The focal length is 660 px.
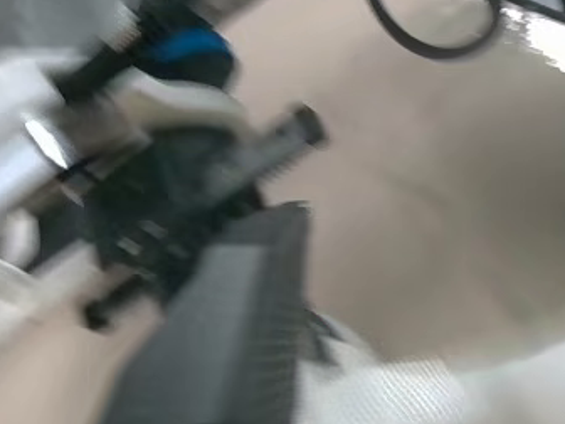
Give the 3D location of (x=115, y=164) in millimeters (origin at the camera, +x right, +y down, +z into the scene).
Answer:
(-49, -14, 205)

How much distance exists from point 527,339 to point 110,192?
13.1 centimetres

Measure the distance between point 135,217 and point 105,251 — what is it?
0.014 m

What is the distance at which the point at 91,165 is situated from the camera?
7.80 inches

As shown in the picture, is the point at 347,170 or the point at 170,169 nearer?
the point at 170,169

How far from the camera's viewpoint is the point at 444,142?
11.40 inches

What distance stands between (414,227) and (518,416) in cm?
10.0

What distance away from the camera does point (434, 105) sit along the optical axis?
1.042ft

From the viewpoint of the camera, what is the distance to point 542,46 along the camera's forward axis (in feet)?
0.968

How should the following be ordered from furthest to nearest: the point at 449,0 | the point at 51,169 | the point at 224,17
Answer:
the point at 449,0, the point at 224,17, the point at 51,169

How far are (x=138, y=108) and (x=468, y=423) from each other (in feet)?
0.424

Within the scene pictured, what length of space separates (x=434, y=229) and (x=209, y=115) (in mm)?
98

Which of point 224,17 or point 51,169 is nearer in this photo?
point 51,169

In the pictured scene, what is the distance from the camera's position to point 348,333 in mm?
239

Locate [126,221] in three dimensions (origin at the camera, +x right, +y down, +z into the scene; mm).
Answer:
(-44, 2, 201)

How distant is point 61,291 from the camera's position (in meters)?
0.390

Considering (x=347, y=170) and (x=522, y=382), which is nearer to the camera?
(x=522, y=382)

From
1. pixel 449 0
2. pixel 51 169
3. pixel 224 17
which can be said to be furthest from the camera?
pixel 449 0

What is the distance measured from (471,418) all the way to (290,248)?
122mm

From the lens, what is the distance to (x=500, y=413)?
0.585 ft

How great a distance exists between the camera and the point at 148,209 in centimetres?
20.0

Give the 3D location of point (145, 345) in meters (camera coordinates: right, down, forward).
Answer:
(-0.014, 0.014, 0.072)

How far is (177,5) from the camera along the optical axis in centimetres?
23.9
